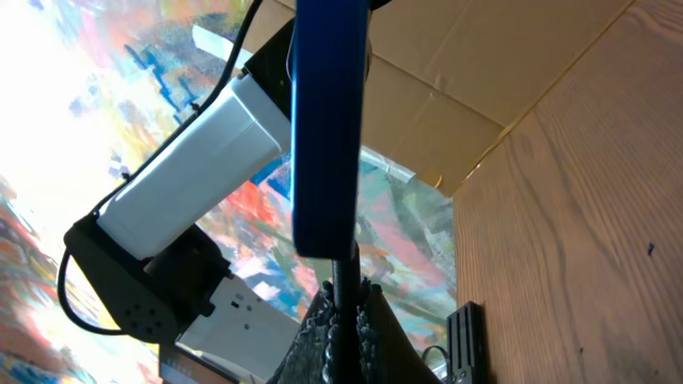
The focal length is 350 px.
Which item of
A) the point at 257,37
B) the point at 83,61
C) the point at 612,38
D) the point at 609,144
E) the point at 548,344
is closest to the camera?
the point at 548,344

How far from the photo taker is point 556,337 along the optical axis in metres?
0.381

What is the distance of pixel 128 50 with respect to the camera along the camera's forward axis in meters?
0.858

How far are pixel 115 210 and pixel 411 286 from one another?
990 mm

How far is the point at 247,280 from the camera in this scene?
4.386 ft

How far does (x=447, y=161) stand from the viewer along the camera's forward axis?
807 millimetres

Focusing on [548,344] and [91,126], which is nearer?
[548,344]

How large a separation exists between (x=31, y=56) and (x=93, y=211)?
99.1 centimetres

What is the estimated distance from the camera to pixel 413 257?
1.042m

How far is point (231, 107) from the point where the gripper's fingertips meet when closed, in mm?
162

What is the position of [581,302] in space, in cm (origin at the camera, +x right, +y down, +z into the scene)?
(26.4, 12.2, 37.3)

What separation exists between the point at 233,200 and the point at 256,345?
809 millimetres

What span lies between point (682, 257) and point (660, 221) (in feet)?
0.146

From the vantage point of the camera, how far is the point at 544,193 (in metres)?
0.519

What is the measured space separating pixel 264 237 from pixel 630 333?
99.0 cm

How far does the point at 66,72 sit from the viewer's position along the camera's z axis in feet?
3.072

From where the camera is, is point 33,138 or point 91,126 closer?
point 91,126

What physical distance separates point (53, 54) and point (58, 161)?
40.5 cm

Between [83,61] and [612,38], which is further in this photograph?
[83,61]

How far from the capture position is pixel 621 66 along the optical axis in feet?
1.616

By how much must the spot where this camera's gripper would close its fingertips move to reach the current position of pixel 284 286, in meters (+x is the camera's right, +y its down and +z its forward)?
(-0.202, 0.326, 1.205)

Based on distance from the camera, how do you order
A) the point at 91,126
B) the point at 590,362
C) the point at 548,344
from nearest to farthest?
the point at 590,362, the point at 548,344, the point at 91,126

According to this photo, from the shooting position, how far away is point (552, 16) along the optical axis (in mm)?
585

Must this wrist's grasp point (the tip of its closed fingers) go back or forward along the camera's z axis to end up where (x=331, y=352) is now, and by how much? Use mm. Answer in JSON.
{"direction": "back", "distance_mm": 29}

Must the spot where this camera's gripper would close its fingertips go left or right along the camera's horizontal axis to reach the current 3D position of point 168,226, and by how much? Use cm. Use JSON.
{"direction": "left", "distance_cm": 13.3}

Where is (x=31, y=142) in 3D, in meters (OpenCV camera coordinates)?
(-1.014, -0.158, 1.133)

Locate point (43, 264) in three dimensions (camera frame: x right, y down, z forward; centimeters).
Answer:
(-136.9, 34.2, 159.0)
